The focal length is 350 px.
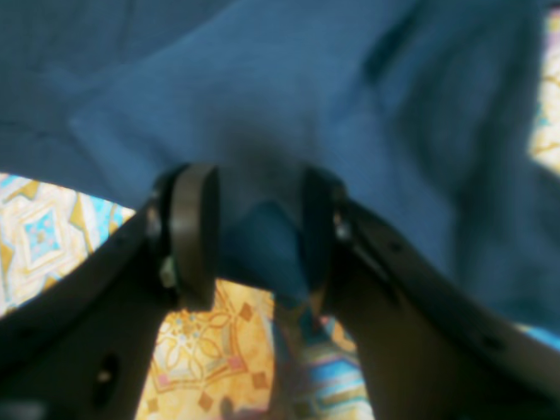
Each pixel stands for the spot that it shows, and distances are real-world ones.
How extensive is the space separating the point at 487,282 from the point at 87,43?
23.4 cm

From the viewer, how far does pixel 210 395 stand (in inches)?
6.78

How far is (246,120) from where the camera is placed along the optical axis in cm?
15.7

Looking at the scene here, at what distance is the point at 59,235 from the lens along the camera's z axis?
0.689 feet

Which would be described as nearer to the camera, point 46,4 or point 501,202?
point 501,202

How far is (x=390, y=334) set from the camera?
7.5 centimetres

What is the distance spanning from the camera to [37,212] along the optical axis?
21.7cm

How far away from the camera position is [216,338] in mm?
174

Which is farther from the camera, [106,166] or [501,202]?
[106,166]

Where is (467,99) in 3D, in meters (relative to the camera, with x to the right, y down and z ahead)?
(0.070, -0.041, 0.135)

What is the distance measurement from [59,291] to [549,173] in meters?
0.16

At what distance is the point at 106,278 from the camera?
6.8 cm

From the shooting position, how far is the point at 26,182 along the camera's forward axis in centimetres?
21.7

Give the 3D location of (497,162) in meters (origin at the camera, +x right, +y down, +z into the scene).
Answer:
(0.077, -0.017, 0.129)

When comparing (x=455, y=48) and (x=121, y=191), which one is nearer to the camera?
(x=455, y=48)

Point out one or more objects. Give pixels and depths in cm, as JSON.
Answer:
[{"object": "table", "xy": [40, 235], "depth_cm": 21.5}]

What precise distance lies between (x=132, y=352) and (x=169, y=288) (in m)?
0.02

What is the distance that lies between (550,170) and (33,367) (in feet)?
0.54
